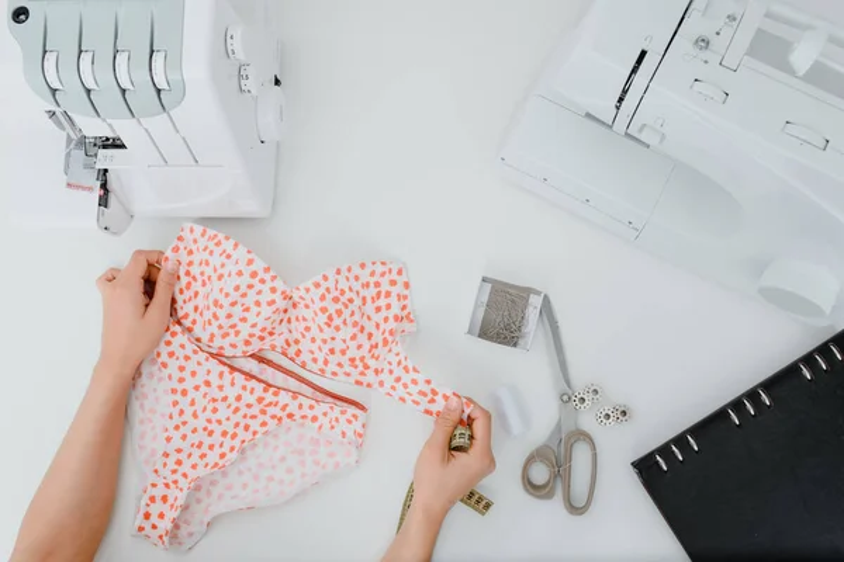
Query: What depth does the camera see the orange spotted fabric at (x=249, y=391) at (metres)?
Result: Around 1.217 metres
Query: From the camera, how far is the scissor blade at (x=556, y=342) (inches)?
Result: Around 48.2 inches
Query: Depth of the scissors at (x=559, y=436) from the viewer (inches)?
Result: Around 47.7 inches
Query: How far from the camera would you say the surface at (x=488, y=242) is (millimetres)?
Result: Around 1257 millimetres
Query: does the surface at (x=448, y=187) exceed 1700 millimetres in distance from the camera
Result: No
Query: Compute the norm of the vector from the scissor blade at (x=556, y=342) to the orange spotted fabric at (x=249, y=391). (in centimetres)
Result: Around 29.8 centimetres
